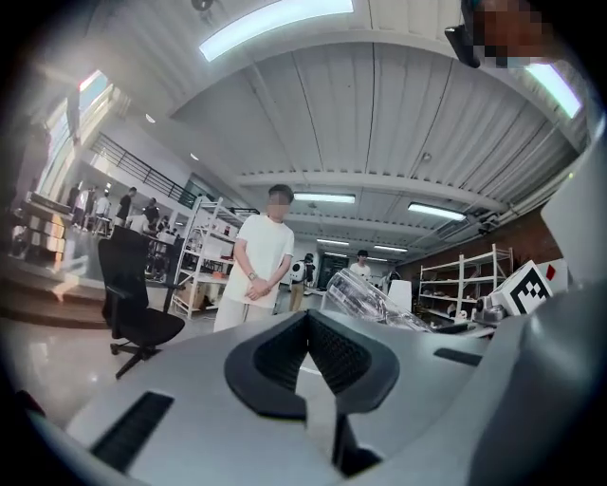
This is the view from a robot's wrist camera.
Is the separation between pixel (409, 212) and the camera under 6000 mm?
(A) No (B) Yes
B

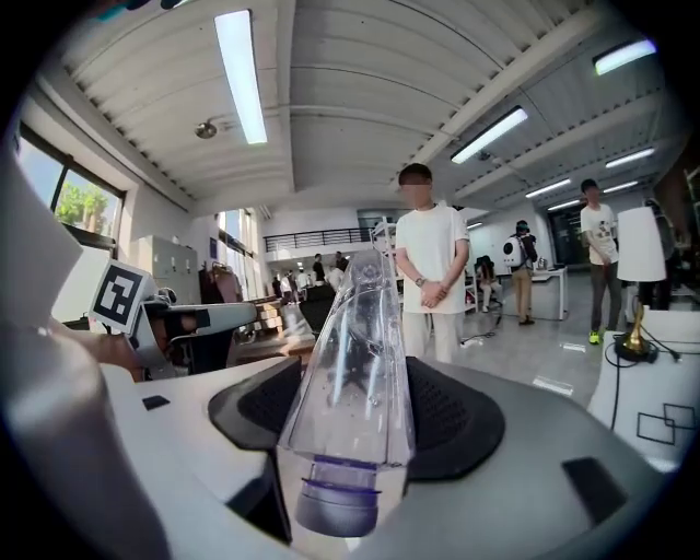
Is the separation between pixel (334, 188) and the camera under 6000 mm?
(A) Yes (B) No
A

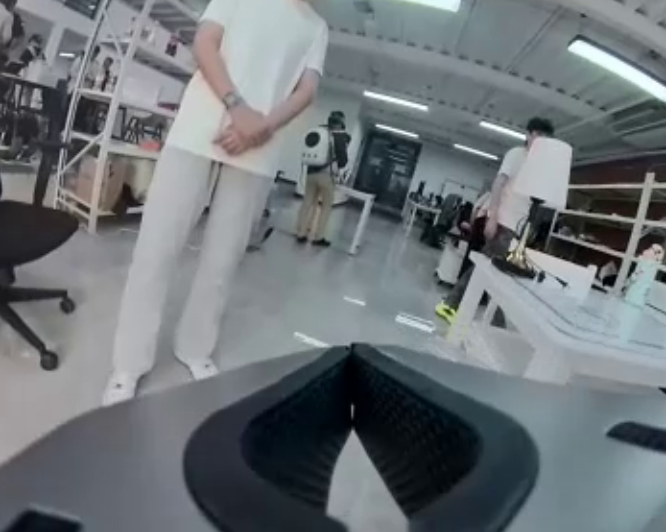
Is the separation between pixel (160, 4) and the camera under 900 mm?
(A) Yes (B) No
B

